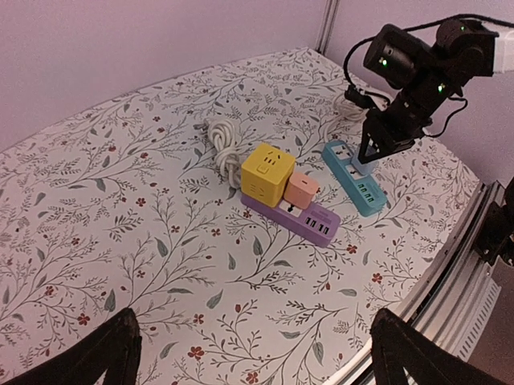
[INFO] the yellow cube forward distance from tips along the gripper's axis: 284 mm
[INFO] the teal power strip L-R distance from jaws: Right by 188 mm
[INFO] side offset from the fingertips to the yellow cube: Right by 16 mm
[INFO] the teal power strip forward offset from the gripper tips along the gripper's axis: 347 mm
